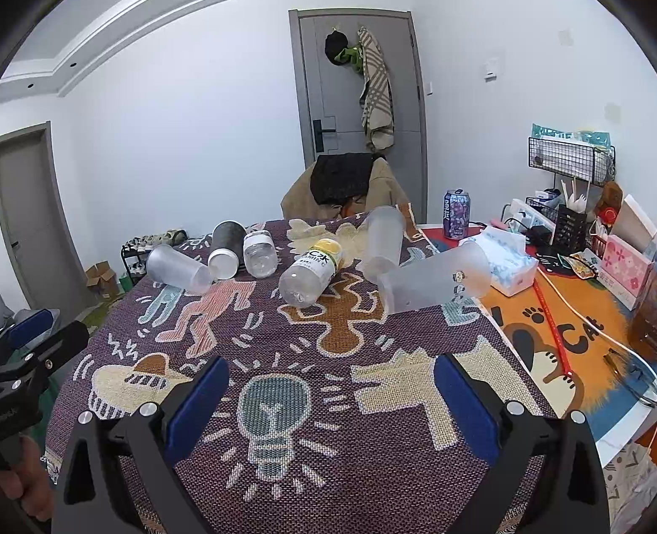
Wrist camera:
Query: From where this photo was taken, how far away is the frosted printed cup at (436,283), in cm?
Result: It's about 33 cm away.
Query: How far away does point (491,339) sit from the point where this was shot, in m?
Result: Approximately 0.27 m.
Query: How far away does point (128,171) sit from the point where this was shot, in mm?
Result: About 1604 mm.
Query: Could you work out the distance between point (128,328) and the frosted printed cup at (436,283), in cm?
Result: Around 52 cm, point to point.
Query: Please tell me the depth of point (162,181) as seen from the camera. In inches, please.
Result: It's roughly 67 in from the lens.
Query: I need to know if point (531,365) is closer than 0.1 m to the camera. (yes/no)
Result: No
